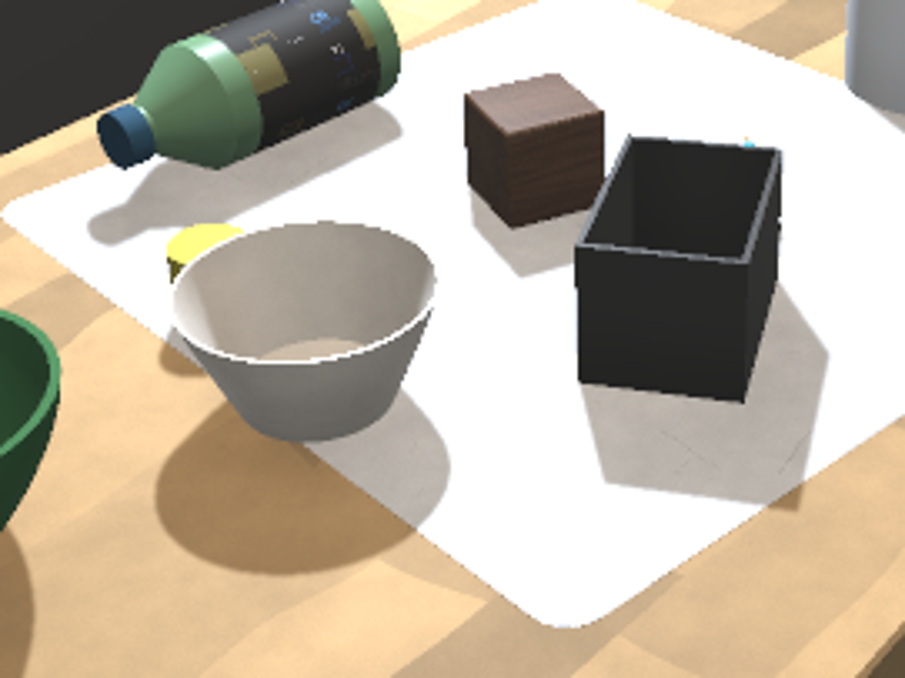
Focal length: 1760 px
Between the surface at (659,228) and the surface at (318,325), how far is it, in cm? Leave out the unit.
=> 16
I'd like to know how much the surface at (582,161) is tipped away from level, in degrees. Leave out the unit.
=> 90
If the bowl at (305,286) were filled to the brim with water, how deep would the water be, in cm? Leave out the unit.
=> 5
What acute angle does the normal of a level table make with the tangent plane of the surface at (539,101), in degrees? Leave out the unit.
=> 90
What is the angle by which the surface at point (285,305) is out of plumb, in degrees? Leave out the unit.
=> 23
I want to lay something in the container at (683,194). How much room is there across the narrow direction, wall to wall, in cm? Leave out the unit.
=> 6
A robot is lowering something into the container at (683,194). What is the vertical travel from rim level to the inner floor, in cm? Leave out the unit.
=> 6
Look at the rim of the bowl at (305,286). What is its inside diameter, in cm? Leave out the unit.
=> 11
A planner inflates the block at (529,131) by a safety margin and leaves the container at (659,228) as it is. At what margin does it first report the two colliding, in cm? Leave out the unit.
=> 5
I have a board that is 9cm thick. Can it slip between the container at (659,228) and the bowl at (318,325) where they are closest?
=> no
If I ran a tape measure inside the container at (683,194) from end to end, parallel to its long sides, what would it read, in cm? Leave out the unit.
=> 9
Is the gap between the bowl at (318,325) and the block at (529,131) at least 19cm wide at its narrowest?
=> no
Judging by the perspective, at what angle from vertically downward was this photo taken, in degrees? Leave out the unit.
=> 56
